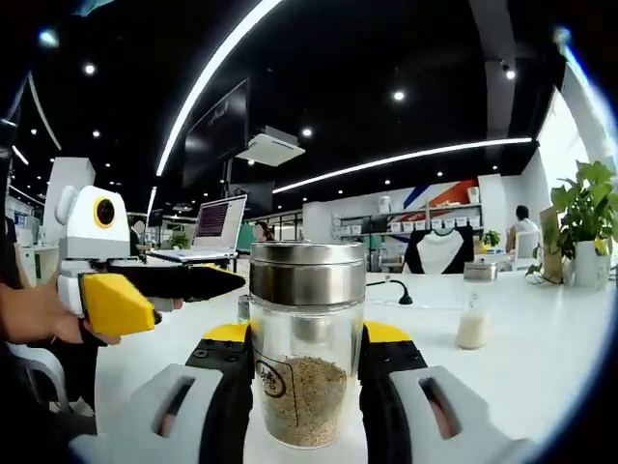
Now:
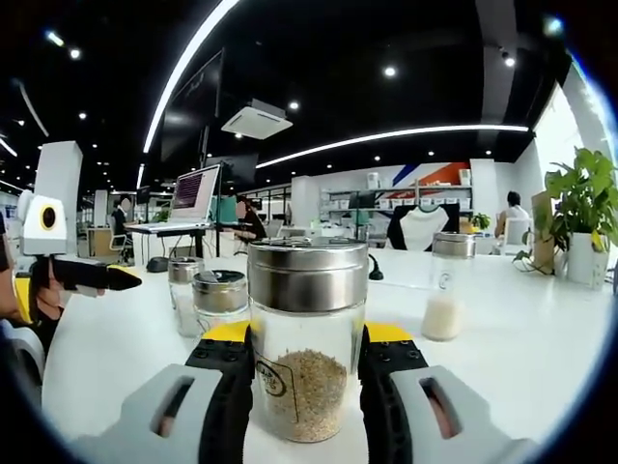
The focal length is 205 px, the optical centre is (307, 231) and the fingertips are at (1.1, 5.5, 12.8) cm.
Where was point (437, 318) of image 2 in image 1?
[469, 330]
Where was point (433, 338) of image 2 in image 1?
[465, 348]
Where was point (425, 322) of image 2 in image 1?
[459, 334]
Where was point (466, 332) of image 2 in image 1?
[489, 341]
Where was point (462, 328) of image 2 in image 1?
[488, 337]
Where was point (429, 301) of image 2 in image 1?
[462, 317]
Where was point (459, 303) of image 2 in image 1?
[485, 316]
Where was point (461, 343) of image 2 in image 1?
[484, 351]
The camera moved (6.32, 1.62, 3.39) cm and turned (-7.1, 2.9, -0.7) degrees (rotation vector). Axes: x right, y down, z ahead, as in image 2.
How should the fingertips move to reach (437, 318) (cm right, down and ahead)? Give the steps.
In image 1: (469, 330)
Lens distortion: too large to triangulate
Depth by eye ≈ 17.6 cm
Right of the camera ≈ 14.4 cm
Down from the camera ≈ 9.5 cm
From the fingertips = (right, down, depth) - fingertips = (14.4, 9.5, 17.6) - (1.1, 5.5, 12.8) = (13.3, 4.0, 4.8) cm
Between the fingers? no
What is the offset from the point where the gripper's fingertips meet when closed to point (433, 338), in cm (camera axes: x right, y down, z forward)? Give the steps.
In image 1: (465, 348)
Lens distortion: too large to triangulate
Depth by eye ≈ 17.5 cm
Right of the camera ≈ 14.2 cm
Down from the camera ≈ 12.1 cm
From the fingertips = (right, down, depth) - fingertips = (14.2, 12.1, 17.5) - (1.1, 5.5, 12.8) = (13.1, 6.6, 4.7) cm
Between the fingers? no
